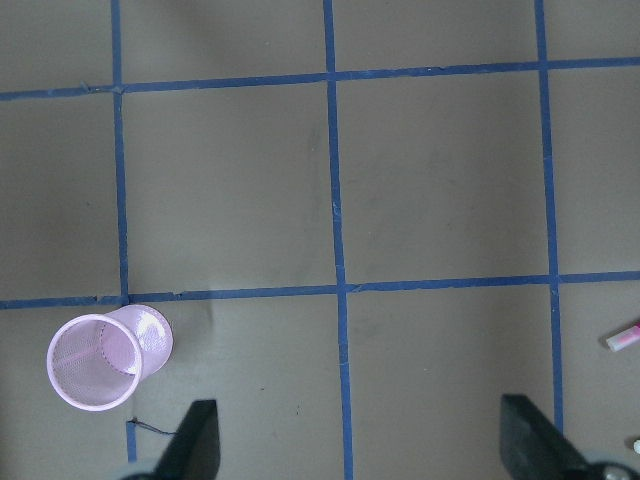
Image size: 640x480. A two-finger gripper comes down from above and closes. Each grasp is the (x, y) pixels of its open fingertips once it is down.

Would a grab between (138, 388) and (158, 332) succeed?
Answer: No

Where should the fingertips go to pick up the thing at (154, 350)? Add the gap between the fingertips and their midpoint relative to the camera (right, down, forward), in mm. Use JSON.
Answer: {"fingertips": [[113, 293], [114, 334]], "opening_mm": 41, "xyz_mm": [-207, 73, 463]}

